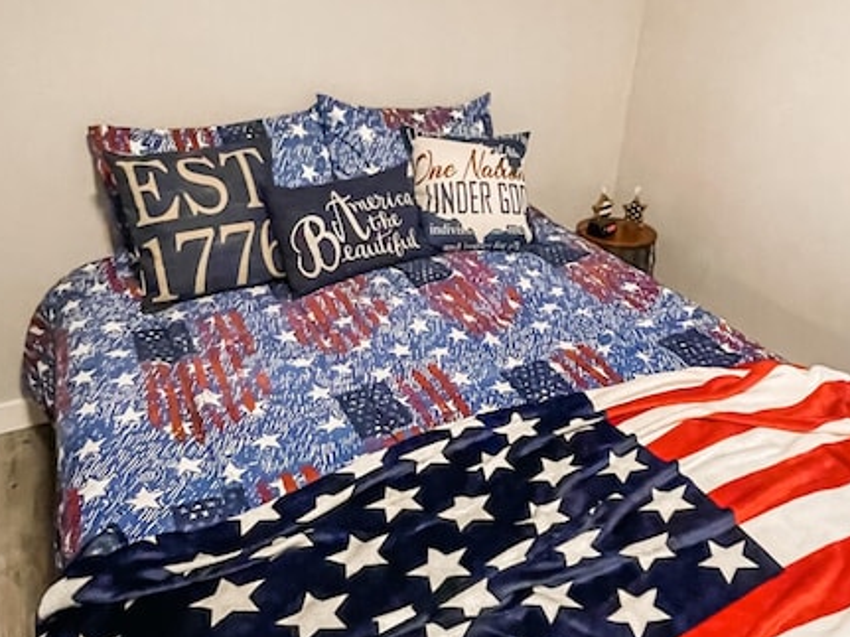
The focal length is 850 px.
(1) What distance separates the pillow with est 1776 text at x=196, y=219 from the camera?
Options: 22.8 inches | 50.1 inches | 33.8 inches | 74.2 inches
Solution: 74.2 inches
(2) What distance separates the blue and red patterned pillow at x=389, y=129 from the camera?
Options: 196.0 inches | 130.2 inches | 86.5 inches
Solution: 86.5 inches
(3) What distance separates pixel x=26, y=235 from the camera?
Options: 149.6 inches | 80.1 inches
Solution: 80.1 inches
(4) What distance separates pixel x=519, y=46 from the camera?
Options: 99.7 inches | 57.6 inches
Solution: 99.7 inches
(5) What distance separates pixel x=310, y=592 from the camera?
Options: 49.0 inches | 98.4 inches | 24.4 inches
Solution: 49.0 inches
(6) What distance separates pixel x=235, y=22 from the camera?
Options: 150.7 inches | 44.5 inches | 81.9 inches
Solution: 81.9 inches
